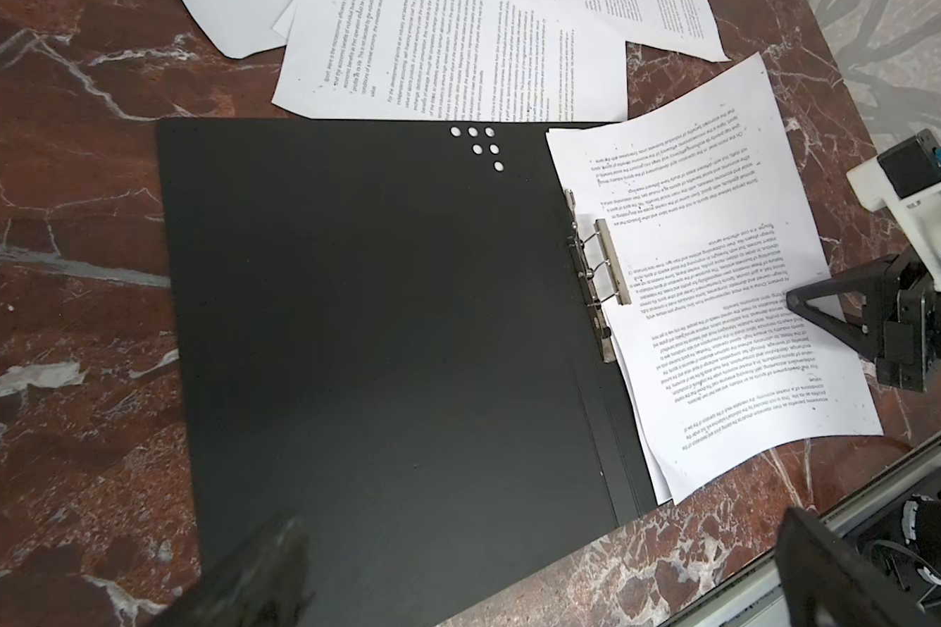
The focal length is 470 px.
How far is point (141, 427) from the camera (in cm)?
24.0
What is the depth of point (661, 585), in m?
0.33
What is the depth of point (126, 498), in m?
0.23
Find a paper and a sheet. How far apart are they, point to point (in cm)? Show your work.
Paper: at (742, 380), depth ≈ 42.0 cm
Sheet: at (427, 34), depth ≈ 39.5 cm
Gap across the image ≈ 38.8 cm
Depth gap = 42.0 − 39.5 = 2.5 cm
Total distance = √(gap across the image² + depth gap²) = √(38.8² + 2.5²) = 38.9 cm
